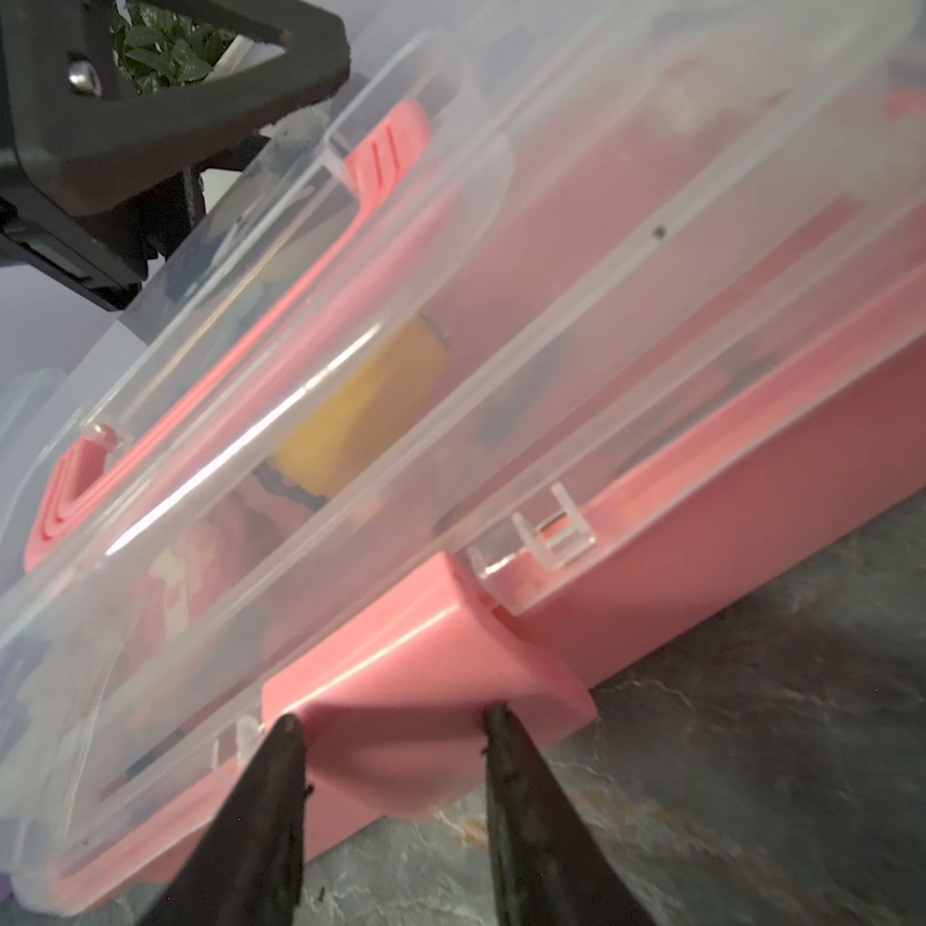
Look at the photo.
<question>What is the lateral distance, with direction, from the gripper tips to the latch at (x=409, y=642)?</question>
<answer>I'd say 0.003m right.</answer>
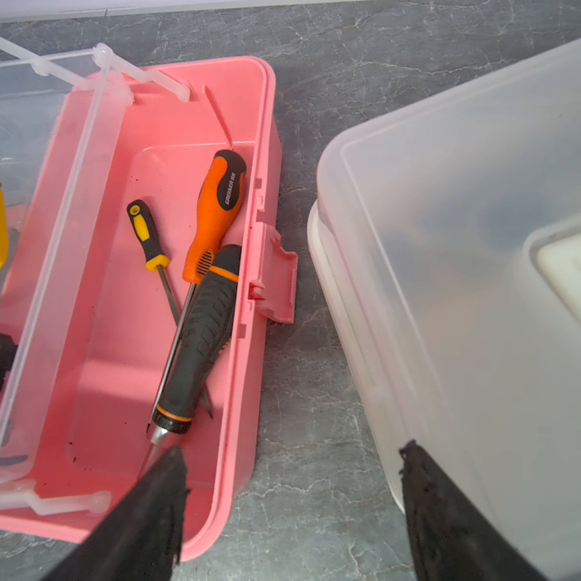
<question>What is the lateral distance, with direction, from the gripper tips to the pink toolbox at (x=106, y=353)?</question>
<answer>I'd say 0.142m left.</answer>
